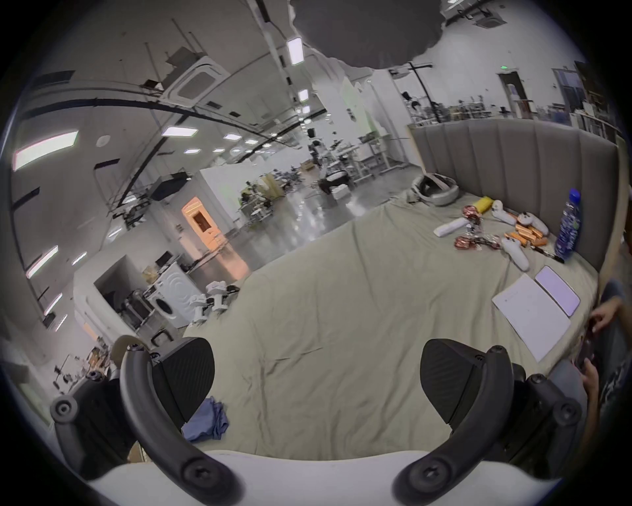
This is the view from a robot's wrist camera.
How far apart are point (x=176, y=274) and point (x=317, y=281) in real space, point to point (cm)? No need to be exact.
approximately 265 cm
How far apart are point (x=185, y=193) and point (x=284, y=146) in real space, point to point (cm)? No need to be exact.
approximately 445 cm
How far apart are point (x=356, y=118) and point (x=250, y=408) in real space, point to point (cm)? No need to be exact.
approximately 489 cm
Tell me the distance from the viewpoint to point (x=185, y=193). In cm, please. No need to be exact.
approximately 612 cm
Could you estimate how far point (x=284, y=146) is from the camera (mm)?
approximately 6582 mm
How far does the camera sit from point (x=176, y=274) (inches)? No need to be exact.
approximately 92 in
